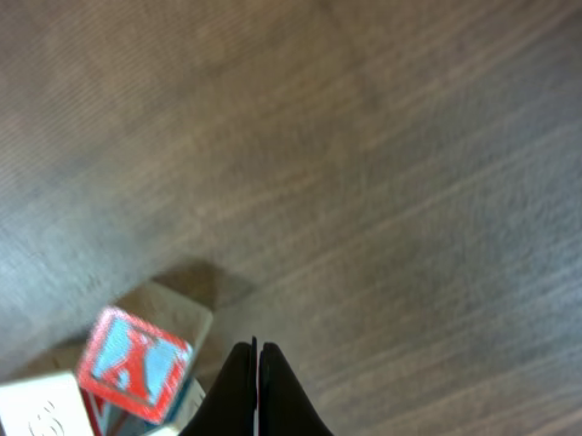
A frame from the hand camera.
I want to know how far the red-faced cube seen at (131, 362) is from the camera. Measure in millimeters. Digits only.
116

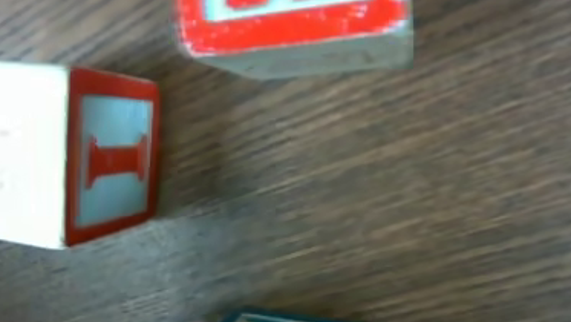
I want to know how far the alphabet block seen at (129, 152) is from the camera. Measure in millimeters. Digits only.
94

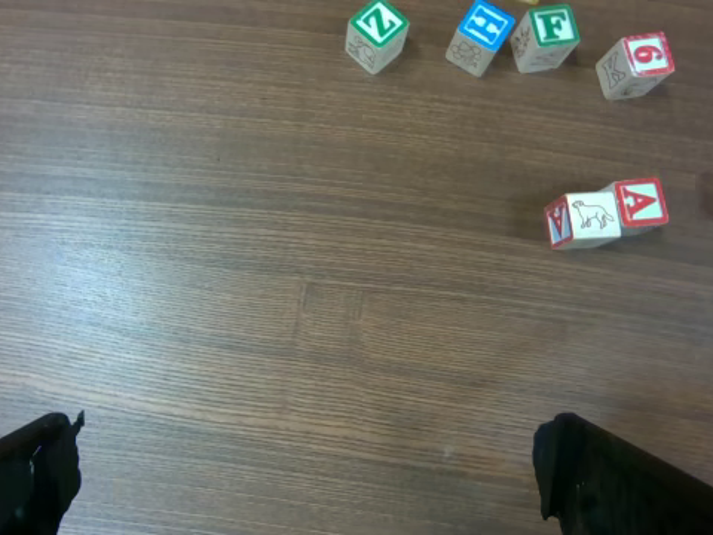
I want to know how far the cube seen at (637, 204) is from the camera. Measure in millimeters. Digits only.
307

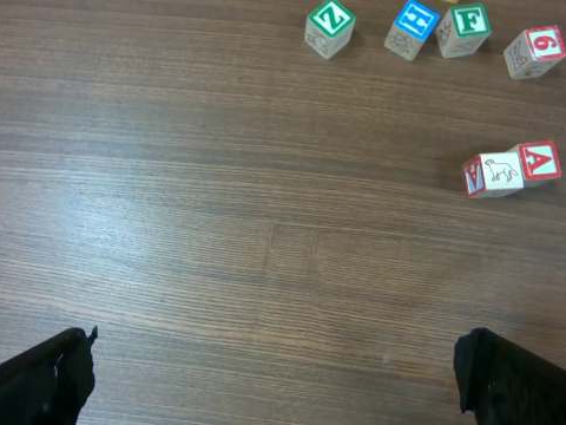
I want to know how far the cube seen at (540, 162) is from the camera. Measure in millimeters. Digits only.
295

